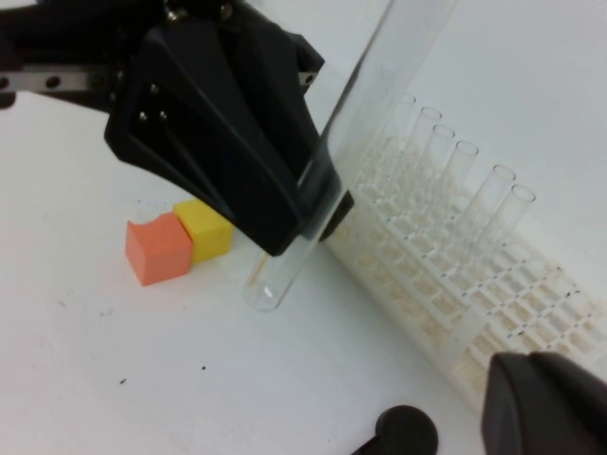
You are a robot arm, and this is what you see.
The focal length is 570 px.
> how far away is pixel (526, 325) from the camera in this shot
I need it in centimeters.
Maybe 38.1 cm.
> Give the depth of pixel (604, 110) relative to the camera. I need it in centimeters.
Depth: 47.9 cm.
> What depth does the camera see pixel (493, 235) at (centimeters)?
Looks like 40.3 cm.
